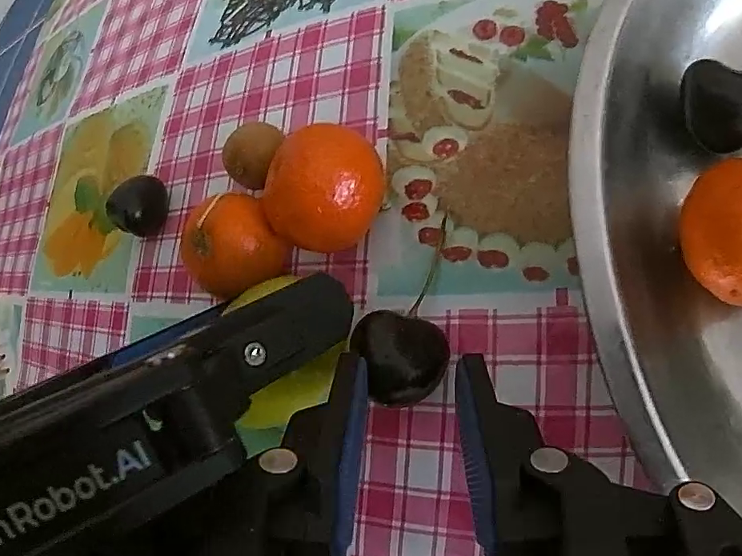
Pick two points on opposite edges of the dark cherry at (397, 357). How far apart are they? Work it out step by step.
Real size ≈ 2.6 cm
Edges: (386, 406), (408, 316)
Apparent size = √((408 - 386)² + (406 - 316)²) = 93 px
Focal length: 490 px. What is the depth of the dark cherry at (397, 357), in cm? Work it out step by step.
Depth = focal length × real size / apparent size = 490 × 2.6 / 93 = 13.7 cm
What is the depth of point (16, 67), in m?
0.390
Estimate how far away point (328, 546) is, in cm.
6.3
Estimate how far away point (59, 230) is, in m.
0.247
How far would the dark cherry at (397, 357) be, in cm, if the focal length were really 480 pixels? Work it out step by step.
Depth = focal length × real size / apparent size = 480 × 2.6 / 93 = 13.4 cm
